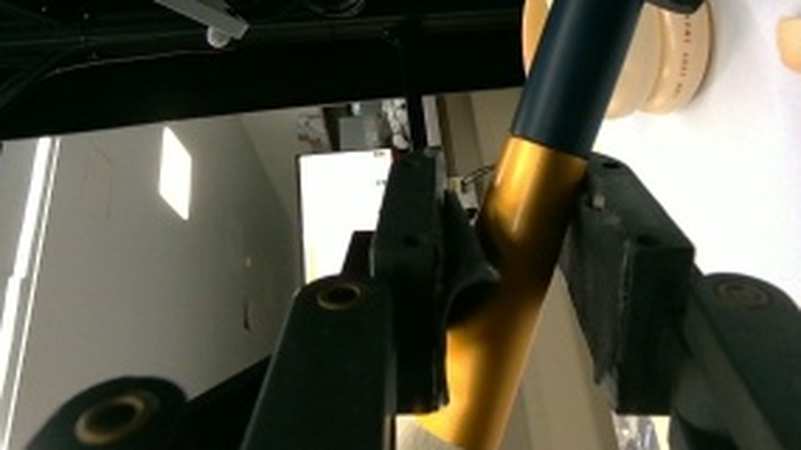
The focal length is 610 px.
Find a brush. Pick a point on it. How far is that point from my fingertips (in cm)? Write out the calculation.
Where the fingertips would meet: at (508, 198), depth: about 11.4 cm
Brush: at (448, 445), depth: about 9.4 cm
Forward = object depth - fingertip depth = 9.4 - 11.4 = -2.0 cm
Right of the fingertips: about -1.1 cm
Down from the fingertips: about 3.7 cm
Straight-line distance = sqrt(forward^2 + right^2 + down^2) = sqrt((-2.0)^2 + (-1.1)^2 + 3.7^2) = 4.3 cm
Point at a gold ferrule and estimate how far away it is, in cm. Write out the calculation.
Pixel: (541, 172)
Opposite edges: (454, 442), (547, 147)
Size in pixels = sqrt((547 - 454)^2 + (442 - 147)^2) = 309 px
Real size: about 4.8 cm
Distance = focal length * real size / size in pixels = 610 * 4.8 / 309 = 9.5 cm
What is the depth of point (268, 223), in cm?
369.7
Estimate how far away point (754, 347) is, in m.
0.06
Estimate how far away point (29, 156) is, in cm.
203.9
